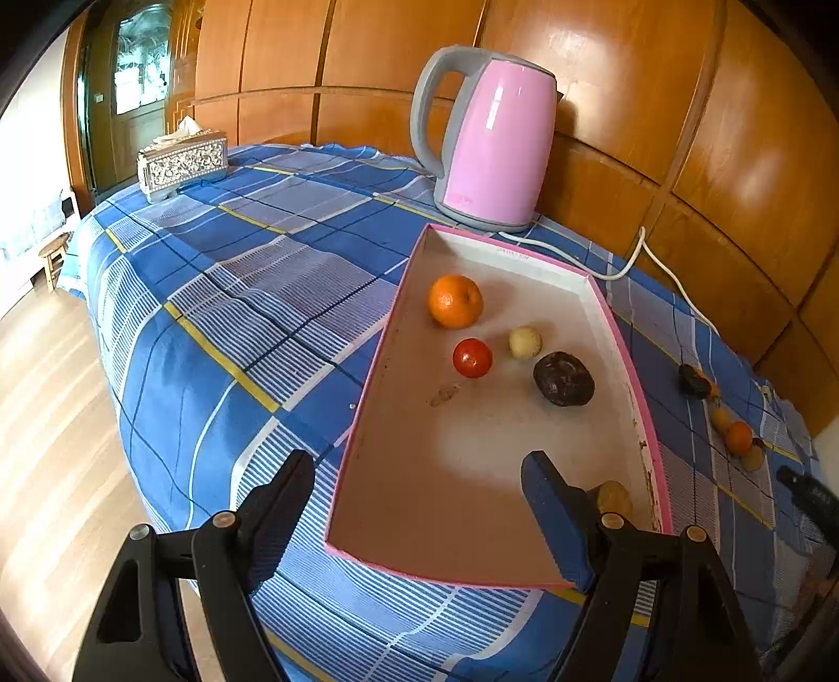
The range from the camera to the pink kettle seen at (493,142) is 30.7 cm.
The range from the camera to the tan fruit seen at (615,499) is 13.9 cm.
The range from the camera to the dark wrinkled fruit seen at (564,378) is 19.8 cm.
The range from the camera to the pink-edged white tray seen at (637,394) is 19.8 cm.
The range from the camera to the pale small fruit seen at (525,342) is 22.1 cm.
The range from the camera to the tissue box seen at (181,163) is 35.3 cm.
